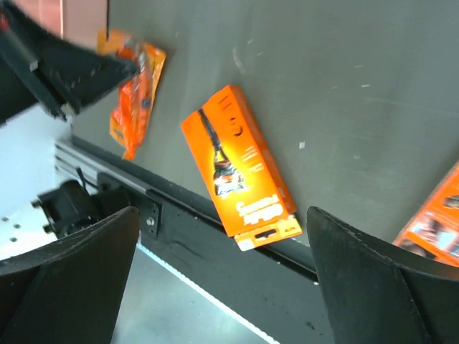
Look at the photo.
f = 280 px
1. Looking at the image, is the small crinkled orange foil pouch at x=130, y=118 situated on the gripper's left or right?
Confirmed: left.
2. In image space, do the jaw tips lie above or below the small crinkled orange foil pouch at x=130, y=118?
In the image, the jaw tips are below the small crinkled orange foil pouch at x=130, y=118.
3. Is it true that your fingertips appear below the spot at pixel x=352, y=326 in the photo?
No.
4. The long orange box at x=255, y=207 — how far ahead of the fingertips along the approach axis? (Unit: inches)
It's 5in.
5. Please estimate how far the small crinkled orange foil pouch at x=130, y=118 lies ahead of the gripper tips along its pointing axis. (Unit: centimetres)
17cm in the pointing direction.
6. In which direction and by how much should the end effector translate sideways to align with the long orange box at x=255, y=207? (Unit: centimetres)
Estimate: 4cm to the right.
